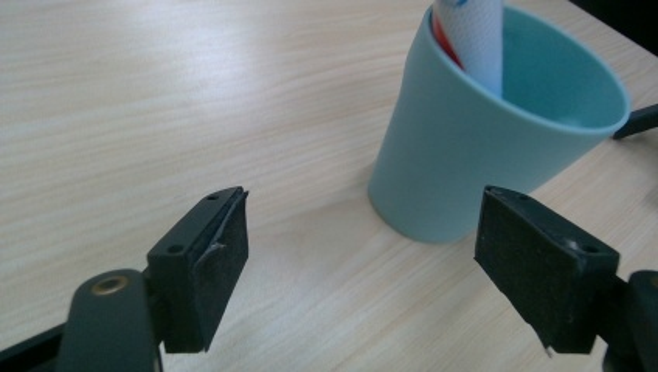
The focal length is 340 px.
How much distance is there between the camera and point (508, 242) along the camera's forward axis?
0.083 m

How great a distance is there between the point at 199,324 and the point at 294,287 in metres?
0.098

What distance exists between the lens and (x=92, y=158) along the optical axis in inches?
6.99

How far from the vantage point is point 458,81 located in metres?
0.115

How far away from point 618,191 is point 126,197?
34.4 centimetres

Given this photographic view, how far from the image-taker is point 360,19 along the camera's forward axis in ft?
1.079

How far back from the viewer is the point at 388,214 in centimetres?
18.9

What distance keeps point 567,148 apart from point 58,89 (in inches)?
10.33

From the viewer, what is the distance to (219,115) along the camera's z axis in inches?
8.47

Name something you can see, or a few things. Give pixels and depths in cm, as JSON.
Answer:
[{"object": "cup", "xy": [498, 130], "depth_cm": 11.6}]

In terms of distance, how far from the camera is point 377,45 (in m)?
0.308

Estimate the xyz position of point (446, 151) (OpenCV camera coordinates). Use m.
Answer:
(0.047, -0.014, 0.136)

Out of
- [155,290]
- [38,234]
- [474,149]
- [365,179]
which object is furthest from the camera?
[365,179]

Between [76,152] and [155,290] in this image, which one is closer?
[155,290]

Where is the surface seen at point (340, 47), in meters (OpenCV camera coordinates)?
(0.010, -0.121, 0.292)

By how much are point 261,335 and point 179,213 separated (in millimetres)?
74

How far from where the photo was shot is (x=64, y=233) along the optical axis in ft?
0.501
